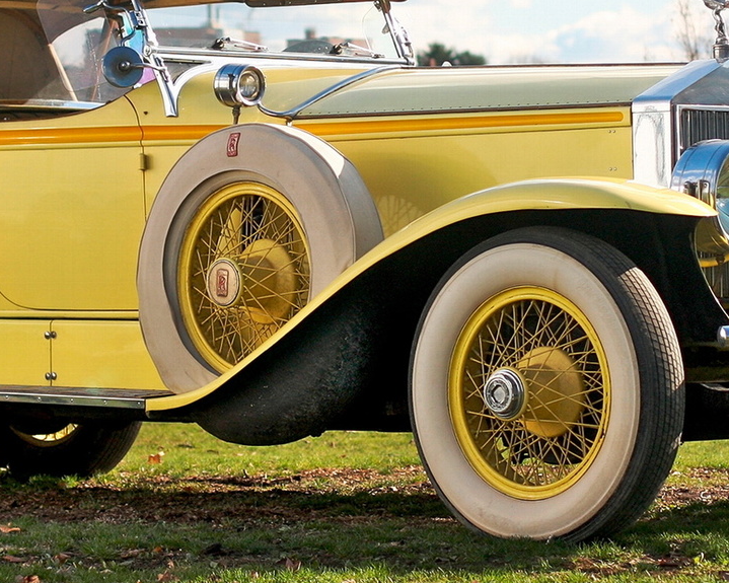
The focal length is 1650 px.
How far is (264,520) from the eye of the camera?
22.8 feet

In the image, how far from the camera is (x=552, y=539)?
18.6 feet

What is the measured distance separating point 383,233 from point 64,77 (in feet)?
6.96

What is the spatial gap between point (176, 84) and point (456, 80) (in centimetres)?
127

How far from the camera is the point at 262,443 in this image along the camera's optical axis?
21.6ft

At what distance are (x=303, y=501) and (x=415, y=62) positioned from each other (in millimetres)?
2387

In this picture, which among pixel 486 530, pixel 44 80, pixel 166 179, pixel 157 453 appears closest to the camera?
pixel 486 530

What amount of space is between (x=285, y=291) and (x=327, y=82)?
1.04 m

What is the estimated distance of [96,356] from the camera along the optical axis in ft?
24.0

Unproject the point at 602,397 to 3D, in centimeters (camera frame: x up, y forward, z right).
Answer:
(-37, 572, 82)

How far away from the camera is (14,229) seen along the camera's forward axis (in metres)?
7.53

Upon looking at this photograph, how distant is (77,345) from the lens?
24.2 feet

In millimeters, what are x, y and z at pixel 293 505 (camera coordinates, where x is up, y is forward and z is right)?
(-968, 7496, -322)

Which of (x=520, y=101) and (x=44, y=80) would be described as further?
(x=44, y=80)

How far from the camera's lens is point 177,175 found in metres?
6.82

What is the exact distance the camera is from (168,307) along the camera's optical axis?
6907 mm

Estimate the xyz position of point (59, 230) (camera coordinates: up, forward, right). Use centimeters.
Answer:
(27, 741, -138)

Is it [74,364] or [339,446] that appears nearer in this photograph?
[74,364]

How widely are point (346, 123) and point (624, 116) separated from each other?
4.03ft

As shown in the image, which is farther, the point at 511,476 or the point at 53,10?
the point at 53,10

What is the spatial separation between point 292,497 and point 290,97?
6.40 feet

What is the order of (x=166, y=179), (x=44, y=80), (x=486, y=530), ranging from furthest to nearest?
1. (x=44, y=80)
2. (x=166, y=179)
3. (x=486, y=530)

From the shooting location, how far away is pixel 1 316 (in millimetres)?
7663
